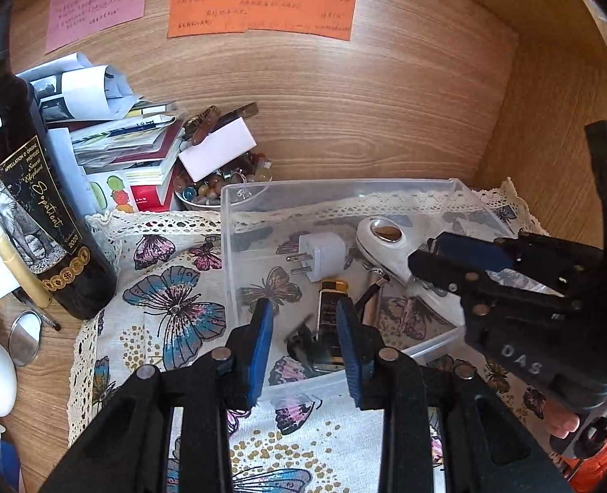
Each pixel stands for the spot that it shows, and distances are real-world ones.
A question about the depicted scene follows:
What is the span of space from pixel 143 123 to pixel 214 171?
0.318 ft

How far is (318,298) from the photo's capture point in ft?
0.699

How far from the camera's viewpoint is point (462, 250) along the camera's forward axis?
0.148 m

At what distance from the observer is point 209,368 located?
69 millimetres

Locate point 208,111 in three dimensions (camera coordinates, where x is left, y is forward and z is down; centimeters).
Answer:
(9.5, 21.7, -13.4)

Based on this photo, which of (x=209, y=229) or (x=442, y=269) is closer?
(x=442, y=269)

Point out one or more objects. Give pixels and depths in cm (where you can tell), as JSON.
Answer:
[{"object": "white box", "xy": [218, 148], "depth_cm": 22.1}, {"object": "bin", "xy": [239, 264]}, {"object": "small round mirror", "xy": [24, 339]}, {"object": "white plug", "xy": [320, 253], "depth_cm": 20.3}, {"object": "wooden worktop", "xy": [43, 380]}, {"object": "butterfly cloth", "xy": [172, 305], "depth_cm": 18.5}]

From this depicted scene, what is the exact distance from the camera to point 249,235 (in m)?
0.255

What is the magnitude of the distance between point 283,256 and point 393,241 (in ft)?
0.342

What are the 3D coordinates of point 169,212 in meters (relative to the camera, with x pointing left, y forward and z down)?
(0.124, 0.212, -0.031)

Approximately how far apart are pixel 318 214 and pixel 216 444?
0.842 ft

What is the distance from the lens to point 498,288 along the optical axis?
0.093 metres

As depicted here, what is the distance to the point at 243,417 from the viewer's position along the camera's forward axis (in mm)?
138

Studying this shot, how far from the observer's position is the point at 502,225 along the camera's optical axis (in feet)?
0.653

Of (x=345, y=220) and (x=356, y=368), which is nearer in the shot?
(x=356, y=368)

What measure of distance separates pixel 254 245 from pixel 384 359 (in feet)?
0.640

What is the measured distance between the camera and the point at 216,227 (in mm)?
234
